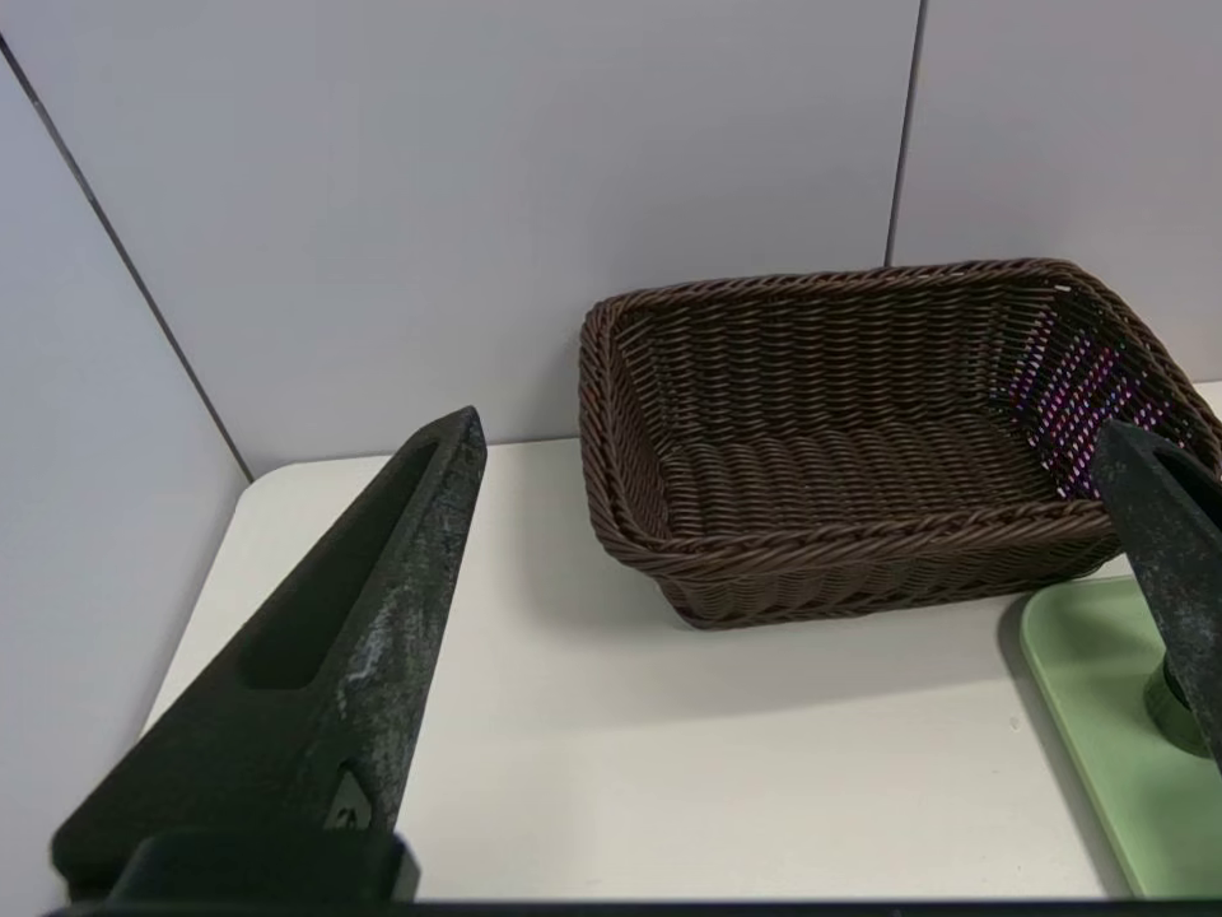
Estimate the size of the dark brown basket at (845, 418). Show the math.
True span ≈ 29.5 cm
Edges: (585, 467), (1208, 407)
Apparent span = √((1208 − 585)² + (467 − 407)²) = 626 px
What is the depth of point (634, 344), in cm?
46.3
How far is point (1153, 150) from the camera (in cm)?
44.5
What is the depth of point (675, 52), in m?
0.383
